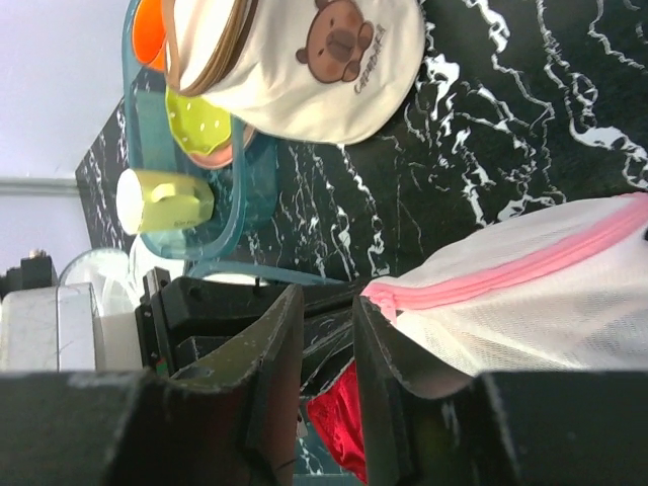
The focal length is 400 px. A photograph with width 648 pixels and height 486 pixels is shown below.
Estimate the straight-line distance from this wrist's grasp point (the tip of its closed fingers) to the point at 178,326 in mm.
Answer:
63

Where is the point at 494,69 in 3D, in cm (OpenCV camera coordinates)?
(13.9, -14.8, 32.7)

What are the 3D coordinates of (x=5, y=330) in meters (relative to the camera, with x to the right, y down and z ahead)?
(-0.090, 0.023, 0.110)

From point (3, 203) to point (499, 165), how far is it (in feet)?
3.28

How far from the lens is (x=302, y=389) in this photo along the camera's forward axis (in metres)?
0.21

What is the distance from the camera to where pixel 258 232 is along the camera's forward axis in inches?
20.84

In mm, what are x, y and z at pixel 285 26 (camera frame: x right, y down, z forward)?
(-31, -158, 282)

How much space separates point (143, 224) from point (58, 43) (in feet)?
1.14

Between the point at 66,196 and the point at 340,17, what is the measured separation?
36.03 inches

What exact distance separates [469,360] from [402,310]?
0.04 m

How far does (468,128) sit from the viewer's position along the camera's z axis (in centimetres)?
34.4

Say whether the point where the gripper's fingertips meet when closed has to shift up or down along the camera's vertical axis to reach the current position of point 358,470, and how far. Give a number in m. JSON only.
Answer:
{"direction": "down", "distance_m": 0.187}

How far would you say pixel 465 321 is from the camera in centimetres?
19.7

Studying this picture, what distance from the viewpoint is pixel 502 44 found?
1.053 feet

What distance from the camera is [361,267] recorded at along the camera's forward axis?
16.81 inches

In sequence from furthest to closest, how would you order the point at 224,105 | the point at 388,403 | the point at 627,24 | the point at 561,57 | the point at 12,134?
the point at 12,134, the point at 224,105, the point at 561,57, the point at 627,24, the point at 388,403

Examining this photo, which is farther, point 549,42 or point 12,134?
point 12,134

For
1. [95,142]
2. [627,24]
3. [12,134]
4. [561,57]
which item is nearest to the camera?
[627,24]

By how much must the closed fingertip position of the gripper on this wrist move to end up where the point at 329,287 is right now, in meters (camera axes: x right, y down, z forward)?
(0.003, 0.001, 0.055)

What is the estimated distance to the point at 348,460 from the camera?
1.182 feet

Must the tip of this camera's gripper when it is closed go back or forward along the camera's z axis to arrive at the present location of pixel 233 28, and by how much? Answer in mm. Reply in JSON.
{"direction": "forward", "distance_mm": 104}

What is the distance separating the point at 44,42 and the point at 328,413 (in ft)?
2.19

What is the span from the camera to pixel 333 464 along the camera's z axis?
18.69 inches

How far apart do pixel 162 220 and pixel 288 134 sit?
23.2 cm

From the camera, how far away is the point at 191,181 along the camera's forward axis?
54.2cm

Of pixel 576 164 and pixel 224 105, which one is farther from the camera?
pixel 224 105
